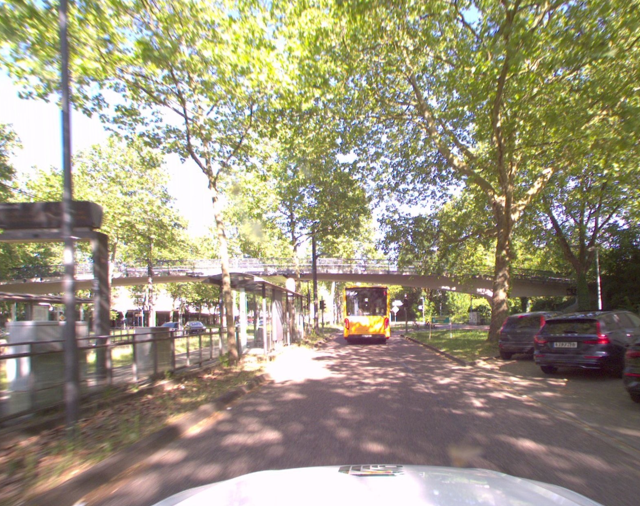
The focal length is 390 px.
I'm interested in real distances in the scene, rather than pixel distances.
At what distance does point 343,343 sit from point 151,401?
16436mm

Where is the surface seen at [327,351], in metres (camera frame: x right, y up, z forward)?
(0.34, -4.32, 17.27)

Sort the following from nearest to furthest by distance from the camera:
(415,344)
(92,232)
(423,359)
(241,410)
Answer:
(241,410), (92,232), (423,359), (415,344)

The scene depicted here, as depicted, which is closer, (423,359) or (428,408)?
(428,408)

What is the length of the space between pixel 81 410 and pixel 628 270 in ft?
122

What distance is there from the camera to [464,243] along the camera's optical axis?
24795 millimetres

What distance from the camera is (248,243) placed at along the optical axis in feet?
162

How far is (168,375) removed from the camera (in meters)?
8.21

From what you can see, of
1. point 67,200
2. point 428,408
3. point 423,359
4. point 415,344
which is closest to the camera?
point 67,200

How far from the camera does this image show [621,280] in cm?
3133

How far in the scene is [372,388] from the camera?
7831 millimetres

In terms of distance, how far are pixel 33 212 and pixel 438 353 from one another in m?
12.7

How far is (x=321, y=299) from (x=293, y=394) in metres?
26.9

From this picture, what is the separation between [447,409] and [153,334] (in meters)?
5.86

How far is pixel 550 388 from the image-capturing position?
272 inches

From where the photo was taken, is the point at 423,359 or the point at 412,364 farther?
the point at 423,359

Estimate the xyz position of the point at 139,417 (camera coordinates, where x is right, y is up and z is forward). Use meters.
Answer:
(-2.52, -2.28, 5.57)

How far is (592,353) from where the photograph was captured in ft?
23.8

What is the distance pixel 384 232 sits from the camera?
2409cm

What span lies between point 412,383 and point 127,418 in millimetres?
5459

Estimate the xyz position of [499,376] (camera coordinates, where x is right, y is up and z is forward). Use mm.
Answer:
(4242, -2855, 8591)

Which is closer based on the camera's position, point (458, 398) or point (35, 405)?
point (35, 405)

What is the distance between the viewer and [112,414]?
5505 mm
